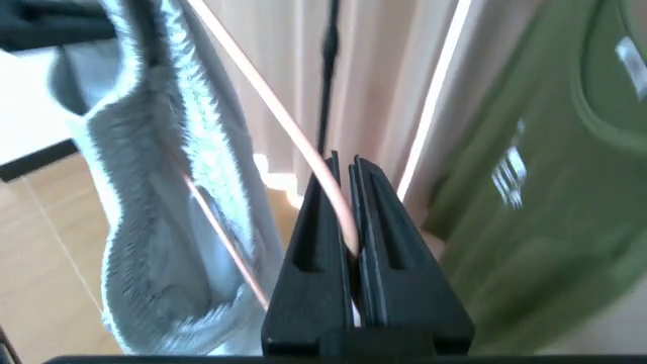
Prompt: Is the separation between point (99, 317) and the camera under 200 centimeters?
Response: Yes.

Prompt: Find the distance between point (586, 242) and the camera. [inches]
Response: 11.6 inches.

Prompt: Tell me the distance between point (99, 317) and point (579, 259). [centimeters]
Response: 130.7 centimeters.

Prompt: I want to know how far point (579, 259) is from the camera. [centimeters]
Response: 29.8 centimeters.

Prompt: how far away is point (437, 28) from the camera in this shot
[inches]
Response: 23.2 inches.

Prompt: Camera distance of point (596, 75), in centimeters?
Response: 33.3 centimeters.

